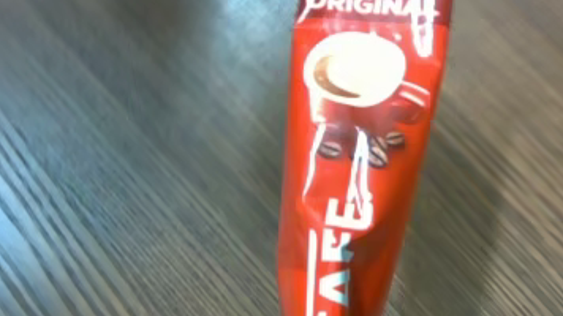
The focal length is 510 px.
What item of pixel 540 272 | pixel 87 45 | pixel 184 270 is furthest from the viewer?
pixel 87 45

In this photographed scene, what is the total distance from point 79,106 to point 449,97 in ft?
0.461

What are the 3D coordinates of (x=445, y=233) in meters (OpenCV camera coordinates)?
(0.058, 0.027, 0.176)

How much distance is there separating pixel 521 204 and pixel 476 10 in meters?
0.073

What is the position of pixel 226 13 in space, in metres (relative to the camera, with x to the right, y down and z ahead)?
(-0.020, -0.055, 0.204)

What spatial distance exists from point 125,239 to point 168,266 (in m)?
0.020

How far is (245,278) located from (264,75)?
7.6cm

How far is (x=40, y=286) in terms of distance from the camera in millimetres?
198

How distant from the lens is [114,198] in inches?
7.84

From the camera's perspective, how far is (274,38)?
199 millimetres

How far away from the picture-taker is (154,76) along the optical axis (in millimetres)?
204

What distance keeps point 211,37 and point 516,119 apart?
118 millimetres

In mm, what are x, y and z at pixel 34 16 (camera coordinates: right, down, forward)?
(-98, -56, 217)

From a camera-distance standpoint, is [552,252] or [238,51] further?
[238,51]

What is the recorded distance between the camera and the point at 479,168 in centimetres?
17.8

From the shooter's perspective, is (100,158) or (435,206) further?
(100,158)

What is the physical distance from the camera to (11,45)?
0.217 meters

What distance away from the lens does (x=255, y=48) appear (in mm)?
200

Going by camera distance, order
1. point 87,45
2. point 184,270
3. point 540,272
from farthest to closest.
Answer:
point 87,45
point 184,270
point 540,272

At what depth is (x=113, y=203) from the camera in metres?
0.199

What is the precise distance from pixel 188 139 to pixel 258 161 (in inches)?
1.11

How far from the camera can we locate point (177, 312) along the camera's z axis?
0.615ft
